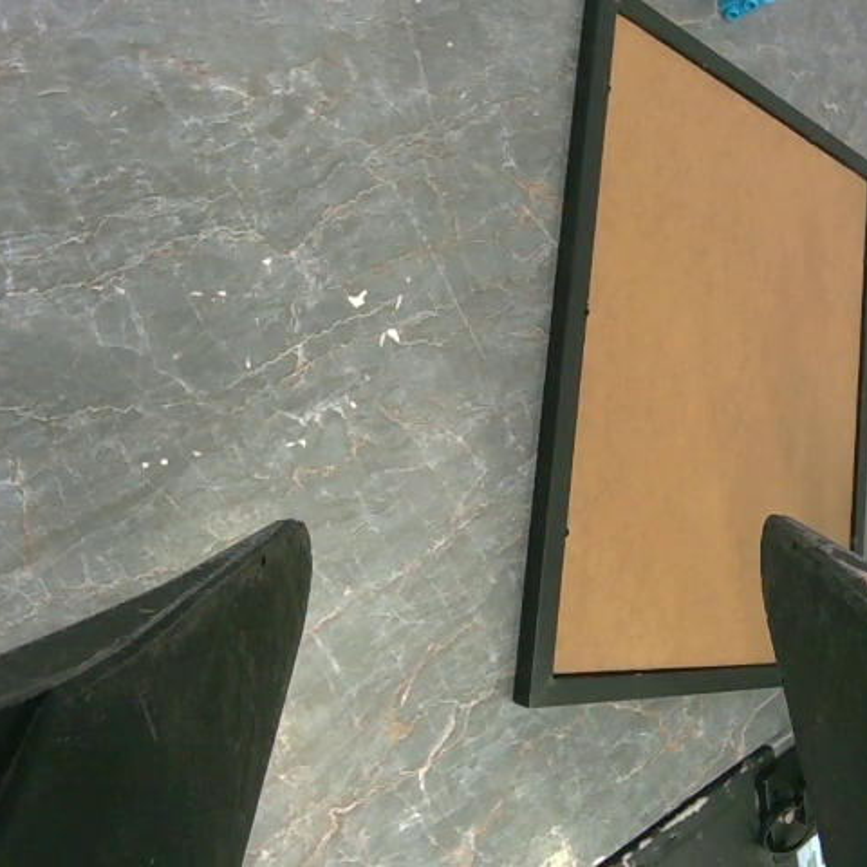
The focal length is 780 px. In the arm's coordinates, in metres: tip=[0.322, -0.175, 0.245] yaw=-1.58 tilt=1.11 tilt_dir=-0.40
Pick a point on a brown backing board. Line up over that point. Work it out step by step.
Brown backing board: pixel (701, 428)
Where the gripper would land: (204, 519)
Gap right in the image ~ 0.320 m
Gap up in the image ~ 0.057 m
Image right, in the arm's axes = (cos(yaw), sin(yaw)) = (cos(-1.58), sin(-1.58)) = (-0.009, -1.000)
Image up, in the arm's axes = (-sin(yaw), cos(yaw)) = (1.000, -0.009)
Move = gap right * image right + gap up * image up = 0.320 * (-0.009, -1.000) + 0.057 * (1.000, -0.009) = (0.054, -0.321) m
Target = tip + move = (0.322, -0.175) + (0.054, -0.321) = (0.376, -0.496) m
Length of the move = sqrt(0.054**2 + (-0.321)**2) = 0.326 m
Lined up to begin with (within 0.02 m)? 0.326 >= 0.02, so no
